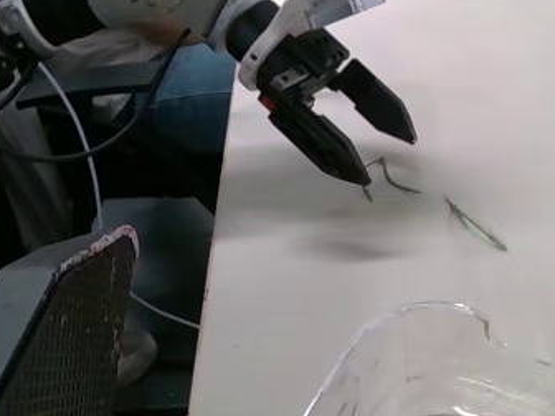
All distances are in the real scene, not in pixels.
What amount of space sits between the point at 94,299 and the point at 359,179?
1.196ft

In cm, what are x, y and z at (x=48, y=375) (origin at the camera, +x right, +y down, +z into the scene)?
(-2.4, 1.8, 7.0)

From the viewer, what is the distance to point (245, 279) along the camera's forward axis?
1.421 ft

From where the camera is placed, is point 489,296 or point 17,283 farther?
point 489,296

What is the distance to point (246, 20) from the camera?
0.44 m

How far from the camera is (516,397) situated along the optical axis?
33.3 cm

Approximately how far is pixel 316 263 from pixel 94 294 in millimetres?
351

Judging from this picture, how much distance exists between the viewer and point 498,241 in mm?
415

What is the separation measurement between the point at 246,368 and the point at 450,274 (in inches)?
5.43

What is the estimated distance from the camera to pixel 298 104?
0.43 metres

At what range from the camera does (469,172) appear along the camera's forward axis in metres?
0.46

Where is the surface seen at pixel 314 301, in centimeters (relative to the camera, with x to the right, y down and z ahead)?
(2.3, 5.9, 40.9)

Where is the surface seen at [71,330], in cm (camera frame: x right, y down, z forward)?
(-2.4, 1.4, 7.6)

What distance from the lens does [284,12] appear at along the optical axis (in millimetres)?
405

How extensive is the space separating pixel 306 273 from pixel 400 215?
7.8cm

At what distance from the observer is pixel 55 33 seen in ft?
1.43

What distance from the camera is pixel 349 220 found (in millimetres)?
450

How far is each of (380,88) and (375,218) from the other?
0.308 ft

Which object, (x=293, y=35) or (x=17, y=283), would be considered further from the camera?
(x=293, y=35)

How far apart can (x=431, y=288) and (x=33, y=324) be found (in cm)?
35.3

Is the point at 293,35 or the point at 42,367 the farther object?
the point at 293,35
